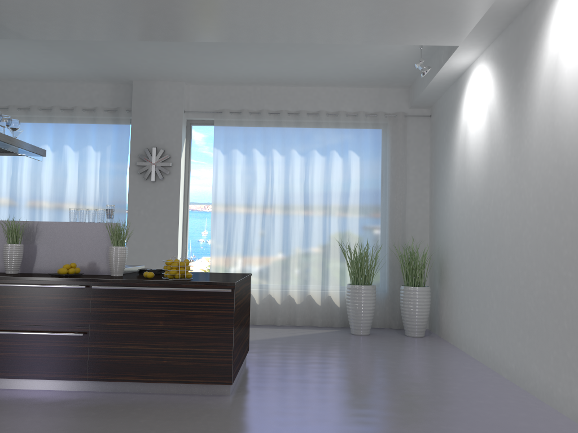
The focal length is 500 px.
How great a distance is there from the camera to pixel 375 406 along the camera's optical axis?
3.58 metres

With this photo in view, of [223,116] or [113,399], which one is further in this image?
[223,116]

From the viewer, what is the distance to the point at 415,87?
6966 mm

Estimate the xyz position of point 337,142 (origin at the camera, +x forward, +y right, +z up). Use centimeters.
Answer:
(727, 71, 108)

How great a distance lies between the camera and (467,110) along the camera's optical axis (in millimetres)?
5671

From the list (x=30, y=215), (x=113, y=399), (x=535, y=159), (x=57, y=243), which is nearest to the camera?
(x=113, y=399)

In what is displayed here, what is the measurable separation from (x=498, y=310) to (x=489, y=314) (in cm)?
22

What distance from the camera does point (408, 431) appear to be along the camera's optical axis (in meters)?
3.12

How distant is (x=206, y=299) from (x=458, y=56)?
146 inches

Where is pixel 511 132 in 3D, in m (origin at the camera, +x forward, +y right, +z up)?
(4.48, 1.99, 0.75)

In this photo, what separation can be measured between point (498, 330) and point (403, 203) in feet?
9.32

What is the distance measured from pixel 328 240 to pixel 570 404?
4138 millimetres

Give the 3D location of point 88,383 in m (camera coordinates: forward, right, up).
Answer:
(3.80, -1.52, -1.27)

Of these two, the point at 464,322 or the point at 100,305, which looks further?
the point at 464,322

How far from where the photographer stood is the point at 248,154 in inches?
286

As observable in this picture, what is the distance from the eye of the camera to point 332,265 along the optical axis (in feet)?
23.6

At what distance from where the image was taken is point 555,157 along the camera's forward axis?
3.69 m

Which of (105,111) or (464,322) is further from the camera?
(105,111)

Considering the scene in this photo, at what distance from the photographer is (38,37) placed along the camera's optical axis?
5.09 metres

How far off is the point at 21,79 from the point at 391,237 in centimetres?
589

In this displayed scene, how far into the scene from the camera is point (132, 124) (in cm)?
727

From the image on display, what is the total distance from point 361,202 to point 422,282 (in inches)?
56.5

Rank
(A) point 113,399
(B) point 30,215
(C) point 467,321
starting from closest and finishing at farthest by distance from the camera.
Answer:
(A) point 113,399
(C) point 467,321
(B) point 30,215
